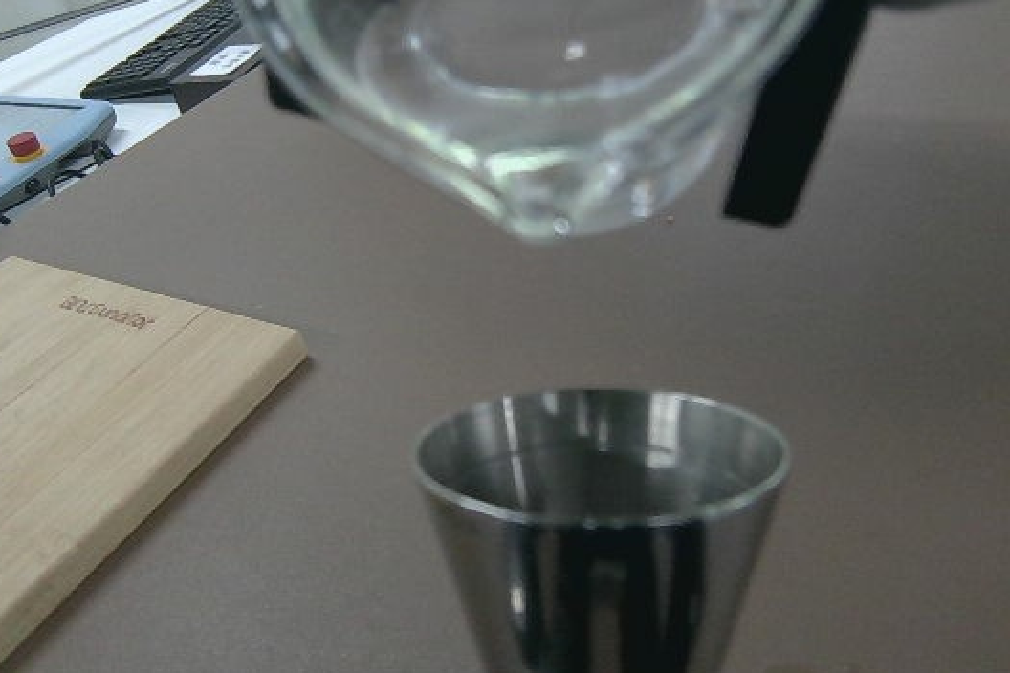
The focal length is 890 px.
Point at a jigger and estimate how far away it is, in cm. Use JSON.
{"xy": [584, 480], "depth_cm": 13.7}
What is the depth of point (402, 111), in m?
0.081
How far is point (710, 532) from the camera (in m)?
0.102
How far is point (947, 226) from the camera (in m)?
0.461
